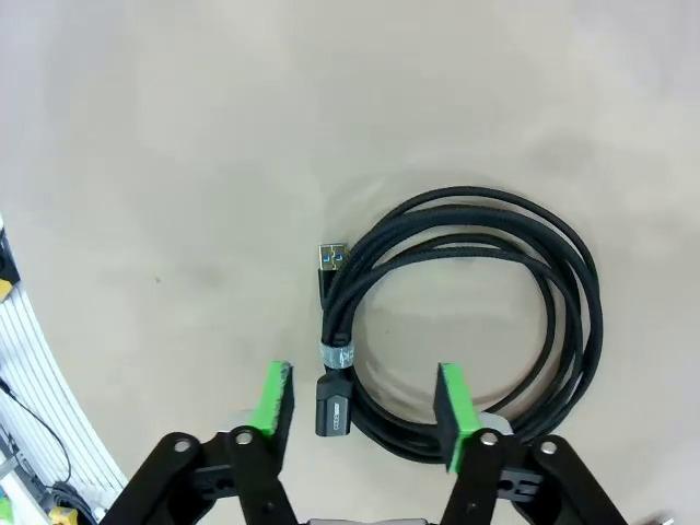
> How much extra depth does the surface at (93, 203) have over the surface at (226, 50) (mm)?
35
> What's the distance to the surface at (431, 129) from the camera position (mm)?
172
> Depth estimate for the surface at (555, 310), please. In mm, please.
187
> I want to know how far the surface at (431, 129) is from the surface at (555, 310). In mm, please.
111
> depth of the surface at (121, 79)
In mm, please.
180
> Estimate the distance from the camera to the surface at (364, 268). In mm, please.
186
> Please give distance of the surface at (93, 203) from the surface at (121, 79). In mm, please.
78
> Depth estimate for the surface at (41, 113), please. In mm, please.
191
